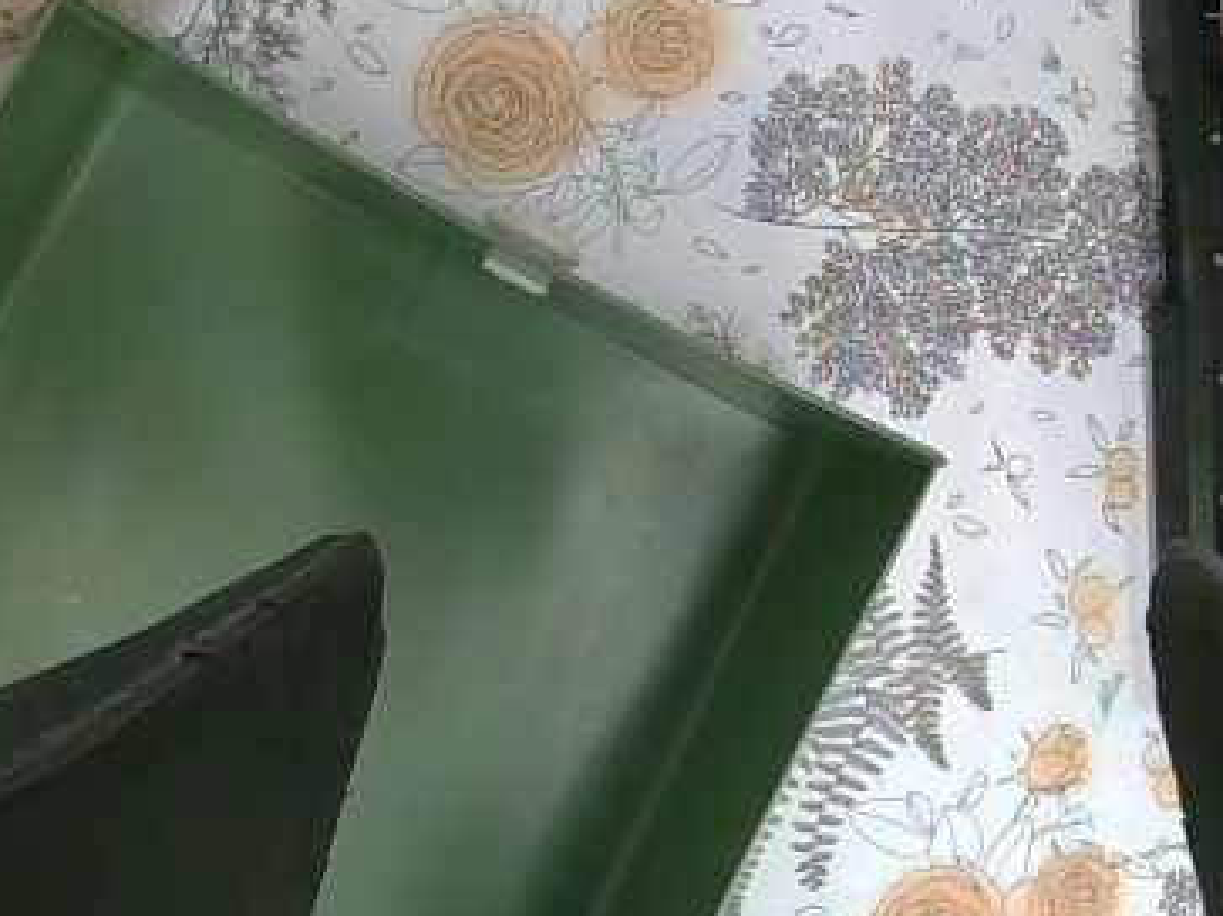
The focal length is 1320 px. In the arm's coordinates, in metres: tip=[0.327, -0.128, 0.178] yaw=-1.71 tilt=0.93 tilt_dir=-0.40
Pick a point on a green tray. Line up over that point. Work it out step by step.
Green tray: pixel (173, 351)
Going straight down, the gripper lands at: (533, 497)
Gap right in the picture ≈ -0.078 m
Gap up in the picture ≈ 0.031 m
Picture right, in the arm's axes = (cos(yaw), sin(yaw)) = (cos(-1.71), sin(-1.71)) = (-0.139, -0.990)
Picture up, in the arm's axes = (-sin(yaw), cos(yaw)) = (0.990, -0.139)
Move = gap right × picture right + gap up × picture up = -0.078 × (-0.139, -0.990) + 0.031 × (0.990, -0.139) = (0.042, 0.073) m
Target = tip + move = (0.327, -0.128) + (0.042, 0.073) = (0.369, -0.055) m
Length of the move = √(0.042² + 0.073²) = 0.084 m
Already lined up (within 0.02 m)? 0.084 ≥ 0.02, so no
